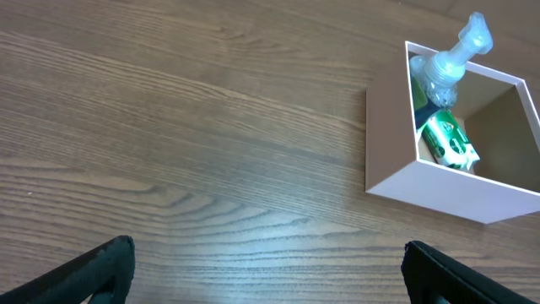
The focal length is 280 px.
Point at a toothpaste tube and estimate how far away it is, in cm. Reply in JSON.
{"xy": [443, 134], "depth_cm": 40.2}
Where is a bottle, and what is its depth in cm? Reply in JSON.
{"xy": [437, 70], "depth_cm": 31.9}
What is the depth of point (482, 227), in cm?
37.6
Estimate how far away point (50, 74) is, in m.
0.340
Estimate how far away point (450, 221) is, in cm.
37.0
